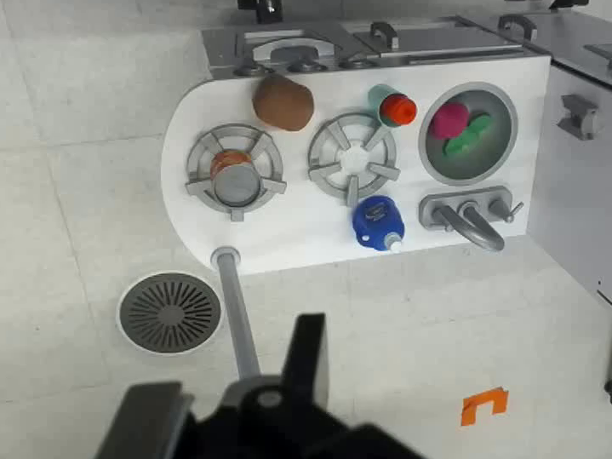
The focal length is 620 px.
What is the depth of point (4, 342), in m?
1.390
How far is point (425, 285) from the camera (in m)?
1.644
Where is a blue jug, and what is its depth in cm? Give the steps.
Pixel: (378, 221)
Edge pixels: (368, 198), (387, 250)
Apparent size = √((387 - 368)² + (250 - 198)²) = 55 px
True size ≈ 8.6 cm
Depth = focal length · true size / apparent size = 620 · 8.6 / 55 = 96.9 cm
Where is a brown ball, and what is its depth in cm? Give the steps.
Pixel: (283, 104)
Edge pixels: (255, 91), (311, 117)
Apparent size = √((311 - 255)² + (117 - 91)²) = 62 px
True size ≈ 8.0 cm
Depth = focal length · true size / apparent size = 620 · 8.0 / 62 = 80.0 cm
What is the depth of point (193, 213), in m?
0.891
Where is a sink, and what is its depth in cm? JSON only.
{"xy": [468, 166], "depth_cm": 100.3}
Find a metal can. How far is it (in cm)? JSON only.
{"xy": [236, 181], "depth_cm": 82.6}
